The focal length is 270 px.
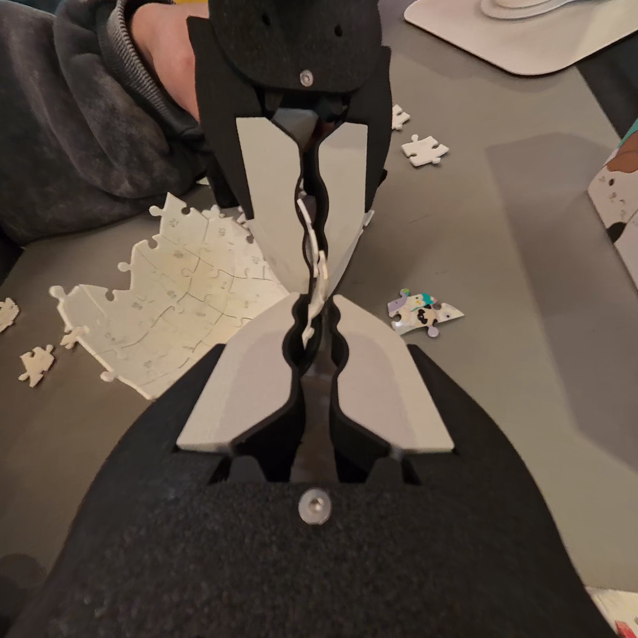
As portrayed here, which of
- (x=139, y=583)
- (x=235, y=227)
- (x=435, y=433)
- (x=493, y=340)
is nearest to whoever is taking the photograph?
(x=139, y=583)

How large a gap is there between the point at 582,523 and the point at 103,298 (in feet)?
0.814

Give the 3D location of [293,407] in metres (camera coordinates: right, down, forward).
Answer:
(-0.007, 0.023, 0.072)

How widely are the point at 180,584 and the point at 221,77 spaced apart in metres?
0.156

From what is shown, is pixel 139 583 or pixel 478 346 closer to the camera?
pixel 139 583

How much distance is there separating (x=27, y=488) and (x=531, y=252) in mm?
368

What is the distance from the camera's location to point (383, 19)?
0.339m

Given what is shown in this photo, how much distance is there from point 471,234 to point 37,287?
412 millimetres

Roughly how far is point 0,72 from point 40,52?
7.2 centimetres

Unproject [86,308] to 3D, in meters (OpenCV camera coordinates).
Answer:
(-0.118, -0.006, 0.137)

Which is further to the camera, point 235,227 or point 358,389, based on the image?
point 235,227

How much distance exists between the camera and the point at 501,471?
59mm

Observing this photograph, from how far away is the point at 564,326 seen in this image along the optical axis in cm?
14.5

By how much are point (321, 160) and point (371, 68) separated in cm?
4.5

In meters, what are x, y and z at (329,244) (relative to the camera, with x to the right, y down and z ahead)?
(0.006, -0.040, 0.143)

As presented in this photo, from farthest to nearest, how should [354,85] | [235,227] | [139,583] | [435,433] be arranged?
1. [235,227]
2. [354,85]
3. [435,433]
4. [139,583]

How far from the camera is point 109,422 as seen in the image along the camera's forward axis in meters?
0.192

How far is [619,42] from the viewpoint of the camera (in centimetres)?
22.1

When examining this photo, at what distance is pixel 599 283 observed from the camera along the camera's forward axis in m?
0.149

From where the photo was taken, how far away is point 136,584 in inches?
1.58

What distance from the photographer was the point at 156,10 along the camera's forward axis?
15.7cm

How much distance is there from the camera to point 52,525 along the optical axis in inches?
6.70

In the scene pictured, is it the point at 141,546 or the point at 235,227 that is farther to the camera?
the point at 235,227
